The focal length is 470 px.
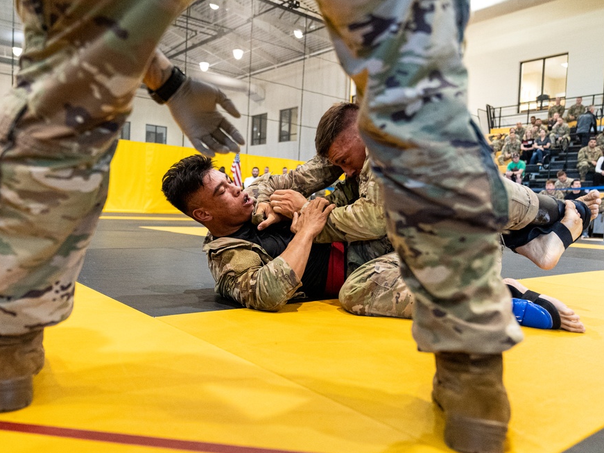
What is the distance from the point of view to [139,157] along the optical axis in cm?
1200

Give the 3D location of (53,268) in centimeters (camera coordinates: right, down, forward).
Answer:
(-45, 8, 84)

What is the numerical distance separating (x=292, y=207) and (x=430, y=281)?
4.43 ft

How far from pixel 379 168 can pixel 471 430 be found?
467 mm

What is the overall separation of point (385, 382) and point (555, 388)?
1.35 feet

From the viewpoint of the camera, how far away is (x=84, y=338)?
54.1 inches

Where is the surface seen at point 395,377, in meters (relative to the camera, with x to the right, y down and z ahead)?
(0.23, 0.38, 1.18)

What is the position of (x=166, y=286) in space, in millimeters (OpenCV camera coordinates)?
(-671, 299, 2314)

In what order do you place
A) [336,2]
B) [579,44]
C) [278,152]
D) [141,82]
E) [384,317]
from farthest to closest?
[278,152], [579,44], [384,317], [141,82], [336,2]

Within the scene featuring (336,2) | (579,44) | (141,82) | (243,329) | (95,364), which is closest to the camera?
(336,2)

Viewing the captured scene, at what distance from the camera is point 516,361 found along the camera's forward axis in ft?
4.42

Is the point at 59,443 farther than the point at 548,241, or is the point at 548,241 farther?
the point at 548,241

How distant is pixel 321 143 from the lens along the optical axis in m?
2.12

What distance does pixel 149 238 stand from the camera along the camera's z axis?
196 inches

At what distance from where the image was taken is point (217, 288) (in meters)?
2.13

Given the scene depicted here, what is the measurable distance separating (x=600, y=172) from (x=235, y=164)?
8296 mm

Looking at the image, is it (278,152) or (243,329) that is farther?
(278,152)

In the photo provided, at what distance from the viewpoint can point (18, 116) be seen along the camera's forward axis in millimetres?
779

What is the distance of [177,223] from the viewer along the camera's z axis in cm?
818

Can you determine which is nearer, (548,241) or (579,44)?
(548,241)

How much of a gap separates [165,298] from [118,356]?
0.80 m

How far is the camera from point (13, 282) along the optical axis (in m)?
0.81

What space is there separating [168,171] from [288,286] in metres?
0.82
